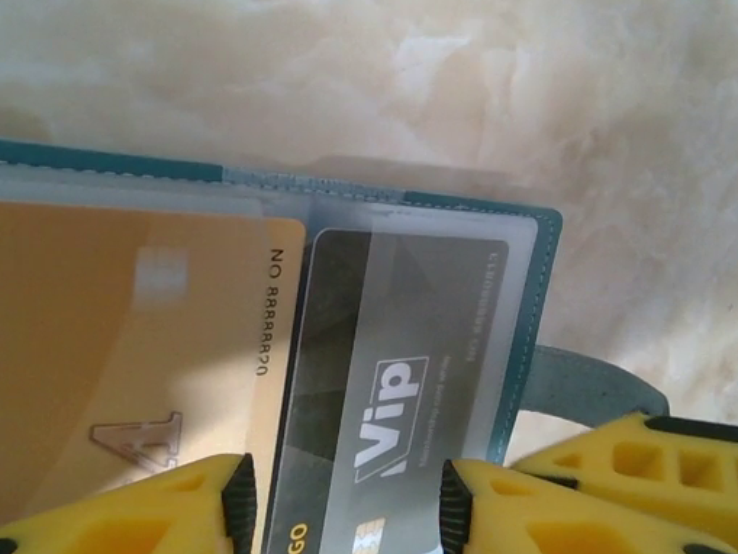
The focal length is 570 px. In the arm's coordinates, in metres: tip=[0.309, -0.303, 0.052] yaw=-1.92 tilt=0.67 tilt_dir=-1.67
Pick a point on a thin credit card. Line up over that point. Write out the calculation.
Thin credit card: pixel (116, 342)
Going straight down, the gripper lands at: (276, 423)
Error right in the picture ≈ -0.028 m
Error up in the picture ≈ 0.025 m
Picture right, in the arm's axes = (cos(yaw), sin(yaw)) = (cos(-1.92), sin(-1.92)) = (-0.342, -0.940)
Picture up, in the arm's axes = (-sin(yaw), cos(yaw)) = (0.940, -0.342)
Move = error right * picture right + error up * picture up = -0.028 * (-0.342, -0.940) + 0.025 * (0.940, -0.342) = (0.033, 0.018) m
New position = tip + move = (0.309, -0.303) + (0.033, 0.018) = (0.342, -0.285) m
Distance to move = sqrt(0.033^2 + 0.018^2) = 0.038 m
Lined up before the move (within 0.02 m)? 0.038 >= 0.02, so no
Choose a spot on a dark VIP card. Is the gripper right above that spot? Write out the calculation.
Dark VIP card: pixel (400, 306)
Going straight down, the gripper lands at: (276, 423)
Error right in the picture ≈ 0.030 m
Error up in the picture ≈ 0.018 m
Picture right, in the arm's axes = (cos(yaw), sin(yaw)) = (cos(-1.92), sin(-1.92)) = (-0.342, -0.940)
Picture up, in the arm's axes = (-sin(yaw), cos(yaw)) = (0.940, -0.342)
Move = error right * picture right + error up * picture up = 0.030 * (-0.342, -0.940) + 0.018 * (0.940, -0.342) = (0.007, -0.034) m
New position = tip + move = (0.309, -0.303) + (0.007, -0.034) = (0.316, -0.337) m
Distance to move = sqrt(0.007^2 + (-0.034)^2) = 0.035 m
Lined up (within 0.02 m)? 0.035 >= 0.02, so no
